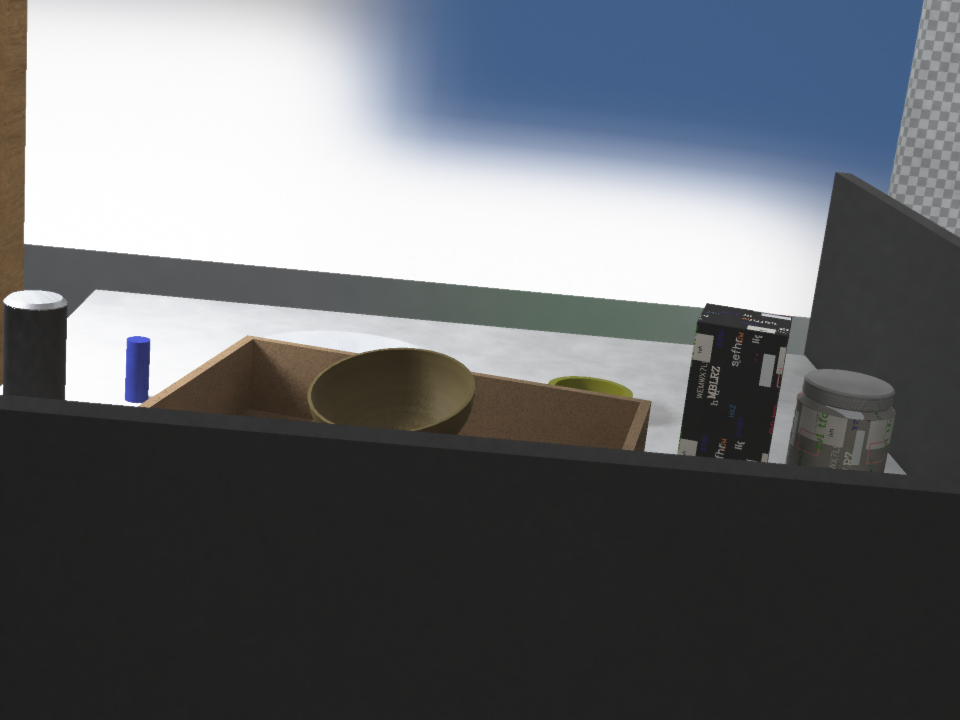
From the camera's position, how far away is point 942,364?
4.516ft

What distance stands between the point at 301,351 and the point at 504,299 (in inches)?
167.50

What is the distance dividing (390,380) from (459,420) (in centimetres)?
12.3

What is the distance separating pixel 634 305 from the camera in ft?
18.886

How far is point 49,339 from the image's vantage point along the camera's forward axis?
1235 millimetres

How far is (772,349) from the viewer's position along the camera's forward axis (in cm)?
116.1

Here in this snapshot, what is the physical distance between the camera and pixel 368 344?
1629 millimetres

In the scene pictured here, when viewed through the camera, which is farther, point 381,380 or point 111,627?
point 381,380

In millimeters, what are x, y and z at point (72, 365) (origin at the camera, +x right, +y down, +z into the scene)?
(-427, 6, 1501)

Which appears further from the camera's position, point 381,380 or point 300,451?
point 381,380

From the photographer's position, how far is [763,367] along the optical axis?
1167mm

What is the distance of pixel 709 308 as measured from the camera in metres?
1.219

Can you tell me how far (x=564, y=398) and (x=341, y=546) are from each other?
0.700 meters

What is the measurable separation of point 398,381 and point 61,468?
0.679 meters

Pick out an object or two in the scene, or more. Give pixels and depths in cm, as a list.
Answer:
- cylinder (137, 369): 139.9 cm

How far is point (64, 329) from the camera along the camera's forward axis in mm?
1249

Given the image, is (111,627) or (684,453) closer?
(111,627)

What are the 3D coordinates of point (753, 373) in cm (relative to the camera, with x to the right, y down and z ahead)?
(22.3, 1.1, 117.0)
